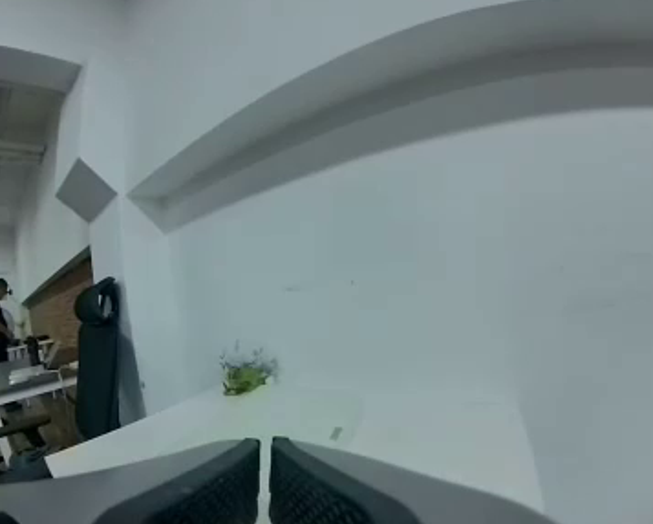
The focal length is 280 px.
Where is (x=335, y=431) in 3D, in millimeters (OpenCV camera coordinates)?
(27, 320, 471)

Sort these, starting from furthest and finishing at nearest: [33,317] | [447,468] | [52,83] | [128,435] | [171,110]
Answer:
[33,317] → [52,83] → [171,110] → [128,435] → [447,468]

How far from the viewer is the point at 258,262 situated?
30.97 inches

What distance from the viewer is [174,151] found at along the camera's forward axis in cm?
72.7

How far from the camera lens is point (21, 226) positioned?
2769mm

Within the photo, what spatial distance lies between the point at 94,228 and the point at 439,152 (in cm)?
134.2

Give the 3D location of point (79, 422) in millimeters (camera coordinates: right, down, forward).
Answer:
(-985, 630, 719)

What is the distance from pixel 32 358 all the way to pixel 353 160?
2190 mm

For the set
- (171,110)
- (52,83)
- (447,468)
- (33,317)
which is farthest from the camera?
(33,317)

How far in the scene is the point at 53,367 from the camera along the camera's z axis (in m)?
0.958

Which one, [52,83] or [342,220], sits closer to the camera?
[342,220]

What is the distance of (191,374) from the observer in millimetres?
934

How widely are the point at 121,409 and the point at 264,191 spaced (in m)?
1.093

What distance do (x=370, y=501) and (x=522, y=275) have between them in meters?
0.584

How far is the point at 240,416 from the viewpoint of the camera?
551 millimetres

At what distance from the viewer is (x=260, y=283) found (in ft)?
2.565

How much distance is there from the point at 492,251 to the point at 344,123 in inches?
17.53

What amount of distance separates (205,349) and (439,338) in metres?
0.763

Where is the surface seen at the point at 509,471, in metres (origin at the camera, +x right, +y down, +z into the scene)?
(0.282, 0.286, 0.308)

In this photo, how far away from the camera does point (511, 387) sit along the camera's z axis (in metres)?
0.499

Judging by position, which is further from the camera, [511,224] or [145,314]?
[145,314]

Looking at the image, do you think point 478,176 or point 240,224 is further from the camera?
point 240,224

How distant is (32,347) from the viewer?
1141 mm
